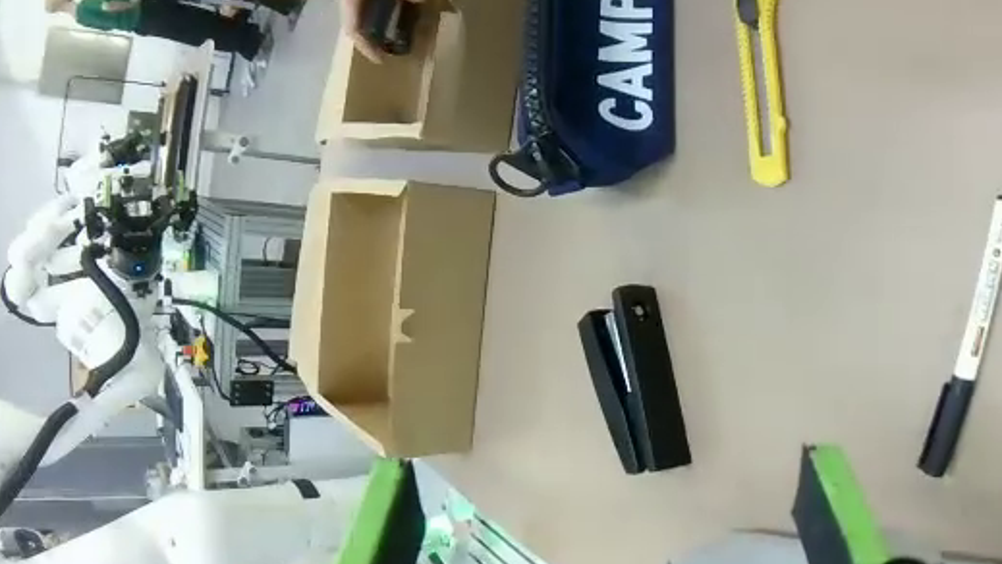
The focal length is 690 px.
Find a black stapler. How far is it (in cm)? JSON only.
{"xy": [622, 338], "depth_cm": 43.9}
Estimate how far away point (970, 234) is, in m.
0.296
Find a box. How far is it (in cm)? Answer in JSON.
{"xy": [443, 97], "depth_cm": 54.2}
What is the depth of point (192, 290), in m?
2.025
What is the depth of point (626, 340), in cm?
43.6
